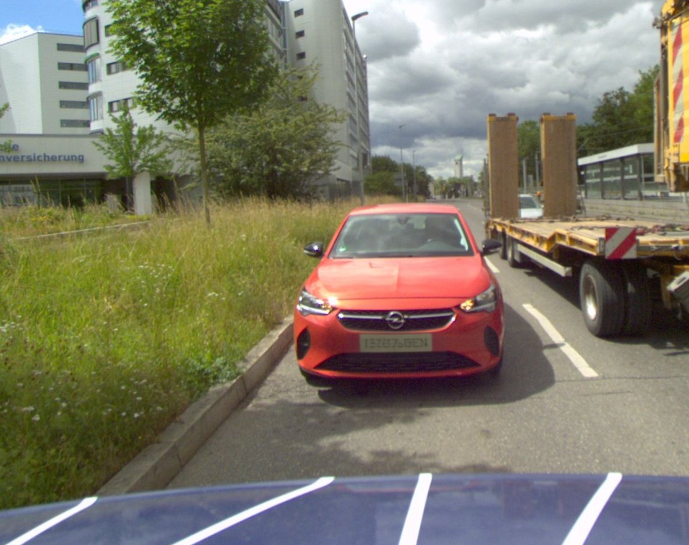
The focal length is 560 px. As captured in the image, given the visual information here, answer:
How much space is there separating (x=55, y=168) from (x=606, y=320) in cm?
3921

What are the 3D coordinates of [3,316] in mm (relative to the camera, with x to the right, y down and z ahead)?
(-3021, 353, 5743)

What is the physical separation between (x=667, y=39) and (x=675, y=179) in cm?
85

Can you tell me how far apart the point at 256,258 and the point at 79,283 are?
240cm

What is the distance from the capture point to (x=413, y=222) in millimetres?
5839

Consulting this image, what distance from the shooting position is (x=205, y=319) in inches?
252

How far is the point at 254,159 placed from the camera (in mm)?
19722

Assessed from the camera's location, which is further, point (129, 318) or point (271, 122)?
point (271, 122)

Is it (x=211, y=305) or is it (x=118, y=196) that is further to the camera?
(x=118, y=196)

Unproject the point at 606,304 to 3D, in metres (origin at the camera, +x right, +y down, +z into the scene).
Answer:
(2.51, 0.31, 5.08)

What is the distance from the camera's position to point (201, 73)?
34.0ft

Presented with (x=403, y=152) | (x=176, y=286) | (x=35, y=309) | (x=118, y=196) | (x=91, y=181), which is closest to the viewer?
(x=35, y=309)

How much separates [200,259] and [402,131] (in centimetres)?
4997

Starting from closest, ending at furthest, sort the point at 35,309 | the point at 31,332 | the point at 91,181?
1. the point at 31,332
2. the point at 35,309
3. the point at 91,181

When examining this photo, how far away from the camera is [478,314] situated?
419 cm

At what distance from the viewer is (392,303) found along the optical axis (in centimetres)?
430

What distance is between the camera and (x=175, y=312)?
21.1ft

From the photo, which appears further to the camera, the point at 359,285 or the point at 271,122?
the point at 271,122

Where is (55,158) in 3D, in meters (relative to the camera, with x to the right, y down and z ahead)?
(-17.67, -7.33, 37.59)

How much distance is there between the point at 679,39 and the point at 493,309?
240 cm

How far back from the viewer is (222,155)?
1897 cm

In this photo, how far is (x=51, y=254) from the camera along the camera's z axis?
7846 mm

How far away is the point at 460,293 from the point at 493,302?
0.28m
